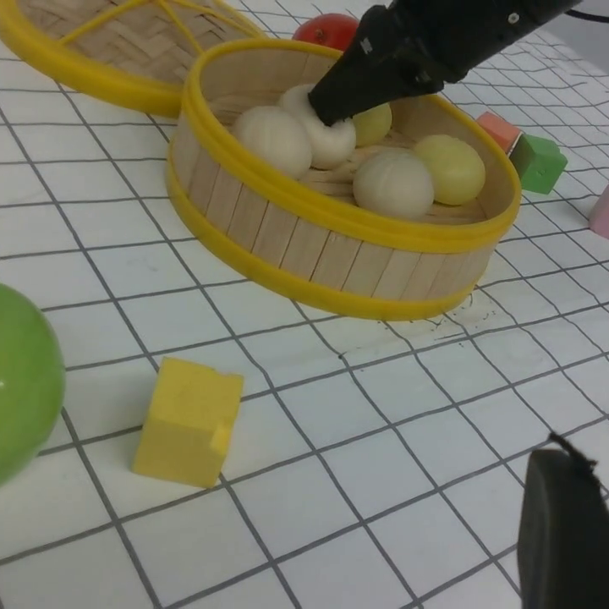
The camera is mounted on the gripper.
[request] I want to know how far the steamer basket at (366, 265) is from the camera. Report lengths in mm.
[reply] 409 millimetres
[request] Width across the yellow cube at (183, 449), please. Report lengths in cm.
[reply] 3 centimetres
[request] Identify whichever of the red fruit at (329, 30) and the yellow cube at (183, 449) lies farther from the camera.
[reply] the red fruit
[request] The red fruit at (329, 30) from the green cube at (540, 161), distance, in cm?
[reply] 20 centimetres
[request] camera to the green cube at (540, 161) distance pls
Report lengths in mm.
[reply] 624 millimetres
